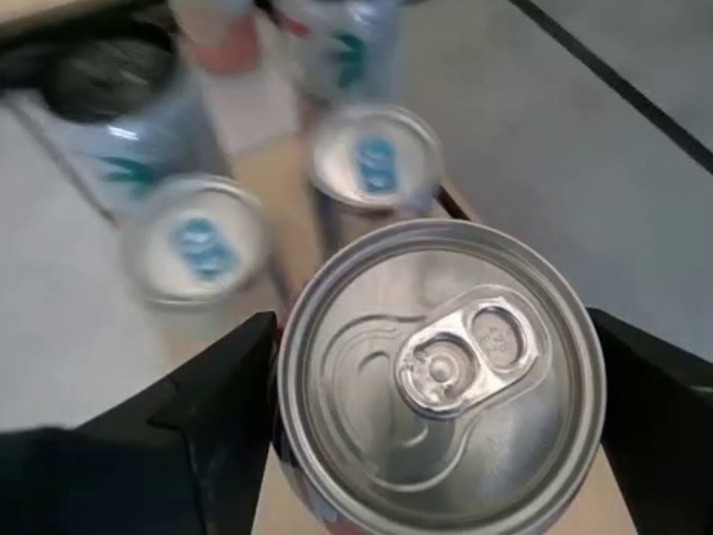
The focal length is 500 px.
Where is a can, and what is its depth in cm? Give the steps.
Location: (439, 384)
Edges: (274, 376), (604, 376)
Apparent size = 604 - 274 = 330 px
Actual size ≈ 5.6 cm
Depth = focal length · actual size / apparent size = 500 · 5.6 / 330 = 8.5 cm
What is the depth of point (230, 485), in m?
0.075
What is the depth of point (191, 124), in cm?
18.4
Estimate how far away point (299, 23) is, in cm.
20.8
